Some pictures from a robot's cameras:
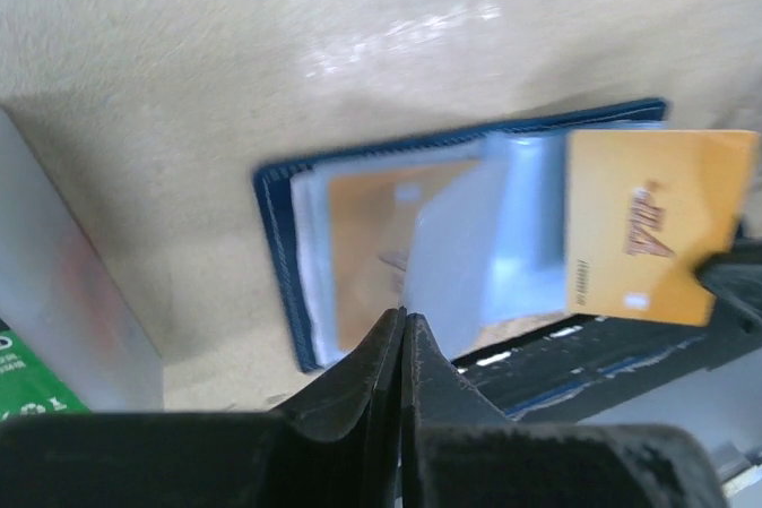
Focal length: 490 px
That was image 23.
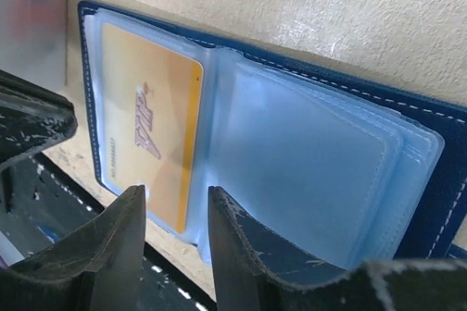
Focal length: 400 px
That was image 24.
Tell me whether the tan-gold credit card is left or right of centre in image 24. left
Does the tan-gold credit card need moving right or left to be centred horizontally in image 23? left
